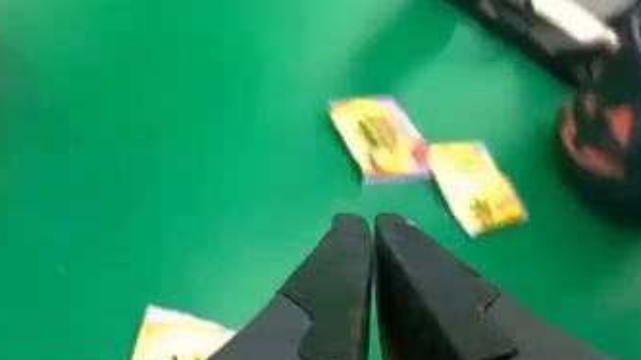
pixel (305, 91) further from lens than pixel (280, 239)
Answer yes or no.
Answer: yes
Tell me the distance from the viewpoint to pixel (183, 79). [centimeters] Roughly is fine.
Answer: The distance between the camera and pixel (183, 79) comes out to 46 centimeters.
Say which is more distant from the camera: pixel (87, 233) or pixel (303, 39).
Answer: Comparing pixel (303, 39) and pixel (87, 233), the more distant object is pixel (303, 39).
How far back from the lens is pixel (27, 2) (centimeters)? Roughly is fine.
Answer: Relative to the camera, pixel (27, 2) sits at a depth of 44 centimeters.
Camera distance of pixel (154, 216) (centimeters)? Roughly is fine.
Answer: Pixel (154, 216) sits 39 centimeters from the camera.
